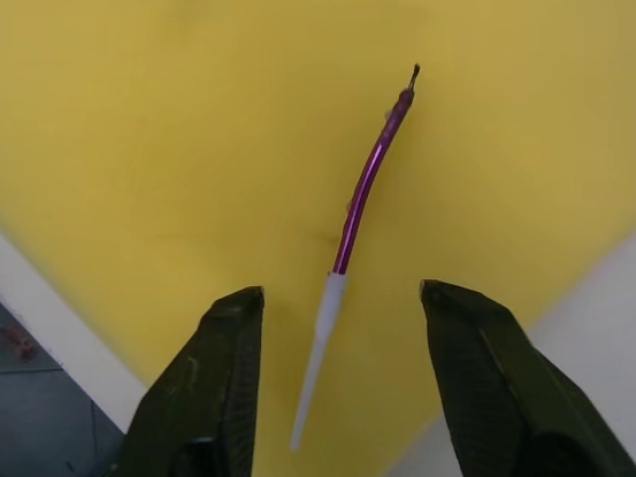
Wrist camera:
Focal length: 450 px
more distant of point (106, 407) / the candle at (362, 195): point (106, 407)
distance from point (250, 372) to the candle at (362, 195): 1.7 in
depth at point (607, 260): 4.5 in
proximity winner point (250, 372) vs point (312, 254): point (250, 372)
